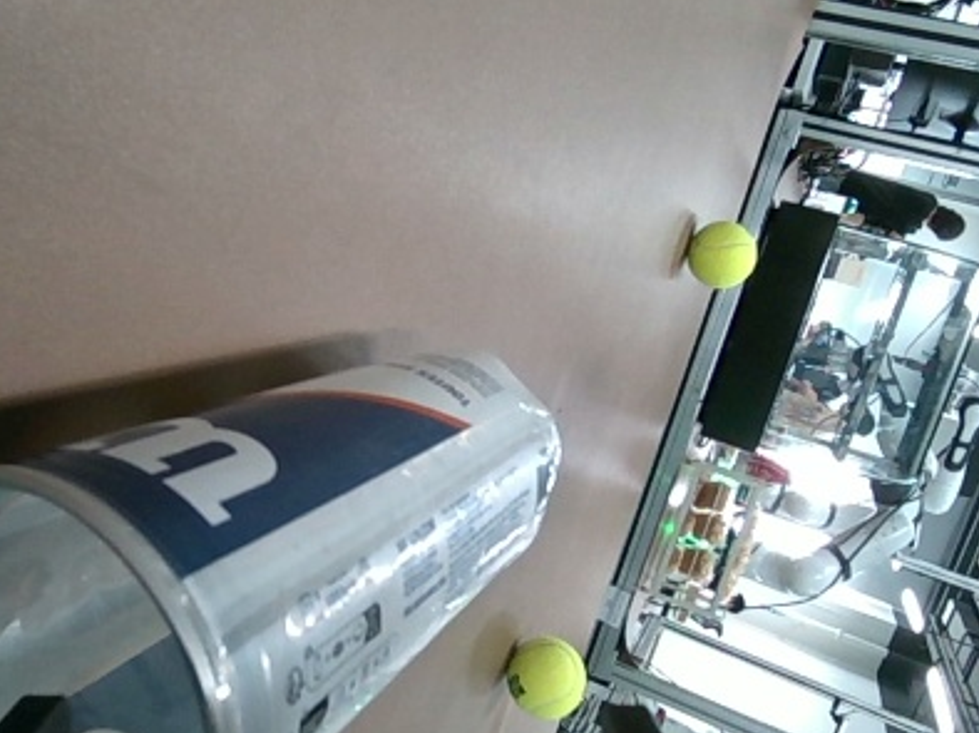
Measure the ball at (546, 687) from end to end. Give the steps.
Real size ≈ 6.5 cm
Edges: (546, 637), (546, 716)
Size in the image = 716 − 637 = 79 px
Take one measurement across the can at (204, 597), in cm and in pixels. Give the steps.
Real size ≈ 7.0 cm
Edges: (58, 451), (337, 730)
Size in the image = √((337 − 58)² + (730 − 451)²) = 395 px
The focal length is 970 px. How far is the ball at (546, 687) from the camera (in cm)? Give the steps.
Depth = focal length × real size ÷ size in the image = 970 × 6.5 ÷ 79 = 79.8 cm
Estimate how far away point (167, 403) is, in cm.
22.2
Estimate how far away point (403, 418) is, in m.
0.214
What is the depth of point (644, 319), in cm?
86.8
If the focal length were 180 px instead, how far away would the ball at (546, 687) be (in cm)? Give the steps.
Depth = focal length × real size ÷ size in the image = 180 × 6.5 ÷ 79 = 14.8 cm
